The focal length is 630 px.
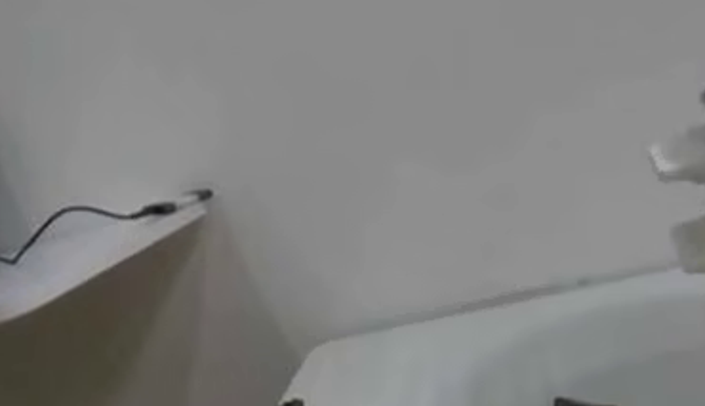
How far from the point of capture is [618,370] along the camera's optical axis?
51.2cm

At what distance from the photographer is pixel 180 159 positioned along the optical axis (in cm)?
80.9

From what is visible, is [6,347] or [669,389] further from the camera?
[6,347]

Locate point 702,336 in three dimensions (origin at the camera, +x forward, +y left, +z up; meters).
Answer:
(0.527, -0.310, -0.117)

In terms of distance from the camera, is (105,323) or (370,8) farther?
(105,323)

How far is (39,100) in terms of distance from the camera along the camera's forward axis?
2.730 ft

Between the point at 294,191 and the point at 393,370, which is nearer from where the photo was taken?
the point at 393,370

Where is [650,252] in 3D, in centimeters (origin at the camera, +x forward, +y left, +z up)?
(70.9, -34.8, -5.7)

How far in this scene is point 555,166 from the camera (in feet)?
2.339

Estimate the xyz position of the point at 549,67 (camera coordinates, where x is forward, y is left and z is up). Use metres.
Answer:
(0.692, -0.217, 0.147)

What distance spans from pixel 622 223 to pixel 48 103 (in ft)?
2.358

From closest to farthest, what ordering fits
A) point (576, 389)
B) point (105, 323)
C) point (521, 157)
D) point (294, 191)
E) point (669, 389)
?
point (669, 389)
point (576, 389)
point (521, 157)
point (294, 191)
point (105, 323)

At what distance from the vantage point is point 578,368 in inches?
21.22

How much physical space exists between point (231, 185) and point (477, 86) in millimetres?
322

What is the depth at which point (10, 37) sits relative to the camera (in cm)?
82.1

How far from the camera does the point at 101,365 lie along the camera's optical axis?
903mm

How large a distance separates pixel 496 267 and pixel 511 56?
245 mm

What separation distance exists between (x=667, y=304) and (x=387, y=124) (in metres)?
0.363

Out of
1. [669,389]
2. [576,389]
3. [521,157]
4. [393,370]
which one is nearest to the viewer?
[669,389]

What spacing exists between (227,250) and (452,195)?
298 millimetres

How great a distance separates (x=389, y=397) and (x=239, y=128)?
37.3 cm

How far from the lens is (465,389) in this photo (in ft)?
1.873

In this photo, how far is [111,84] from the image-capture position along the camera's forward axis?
807mm
